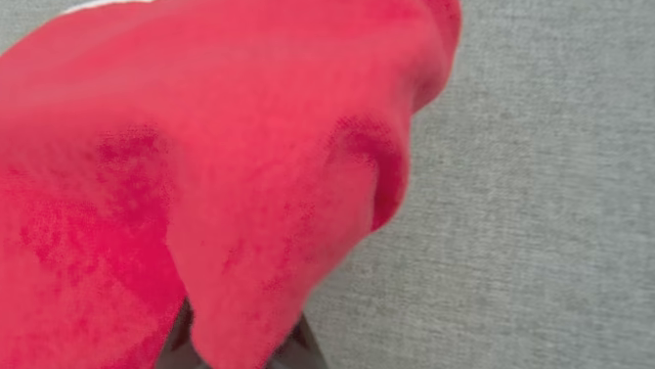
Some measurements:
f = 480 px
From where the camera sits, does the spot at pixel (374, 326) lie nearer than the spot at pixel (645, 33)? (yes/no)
yes
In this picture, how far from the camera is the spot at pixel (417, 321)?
roughly 0.142 m
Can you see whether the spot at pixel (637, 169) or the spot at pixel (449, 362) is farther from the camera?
the spot at pixel (637, 169)
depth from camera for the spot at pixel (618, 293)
roughly 0.144 m
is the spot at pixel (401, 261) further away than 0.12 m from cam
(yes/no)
yes
